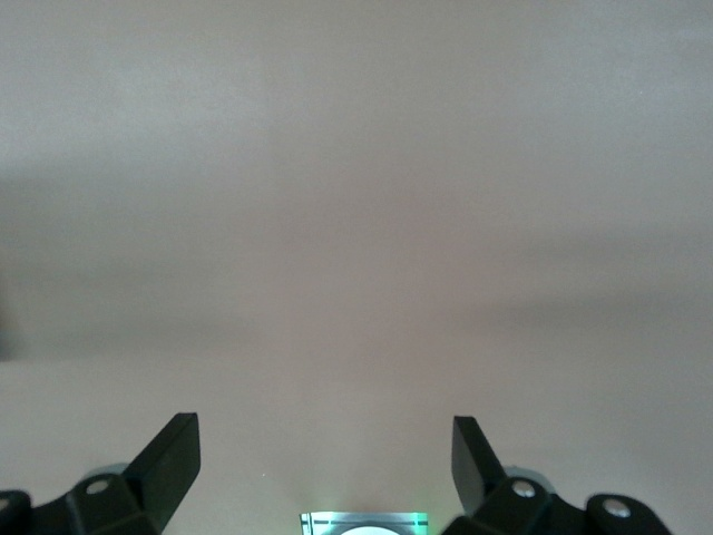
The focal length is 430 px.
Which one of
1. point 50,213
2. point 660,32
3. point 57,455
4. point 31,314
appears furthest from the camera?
point 57,455

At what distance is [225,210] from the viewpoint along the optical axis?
0.547 m

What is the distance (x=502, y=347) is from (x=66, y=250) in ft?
1.971

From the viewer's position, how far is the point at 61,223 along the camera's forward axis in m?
0.566

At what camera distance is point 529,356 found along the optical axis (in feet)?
1.884

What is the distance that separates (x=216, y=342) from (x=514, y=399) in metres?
0.420

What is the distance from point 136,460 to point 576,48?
21.71 inches

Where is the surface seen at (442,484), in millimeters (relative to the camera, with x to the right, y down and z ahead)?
(124, 321, 639)

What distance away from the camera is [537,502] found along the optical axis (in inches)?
3.91

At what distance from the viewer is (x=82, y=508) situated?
0.323 feet

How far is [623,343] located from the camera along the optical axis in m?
0.561

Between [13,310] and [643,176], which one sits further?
[13,310]

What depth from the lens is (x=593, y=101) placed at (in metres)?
0.485

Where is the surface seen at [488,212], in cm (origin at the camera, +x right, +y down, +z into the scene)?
(15.8, -7.0, 52.6)

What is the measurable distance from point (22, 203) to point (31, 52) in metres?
0.186

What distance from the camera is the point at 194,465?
0.145 m

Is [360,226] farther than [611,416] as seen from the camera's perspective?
No

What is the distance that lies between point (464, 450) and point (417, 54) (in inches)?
18.24

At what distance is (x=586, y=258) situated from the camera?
1.752ft

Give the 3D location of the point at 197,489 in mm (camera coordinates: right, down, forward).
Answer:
(-254, 346, 671)

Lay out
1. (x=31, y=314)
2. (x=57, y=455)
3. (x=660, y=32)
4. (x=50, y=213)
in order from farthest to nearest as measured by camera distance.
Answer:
1. (x=57, y=455)
2. (x=31, y=314)
3. (x=50, y=213)
4. (x=660, y=32)

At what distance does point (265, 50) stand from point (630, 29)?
1.321 ft

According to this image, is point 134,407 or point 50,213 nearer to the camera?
point 50,213
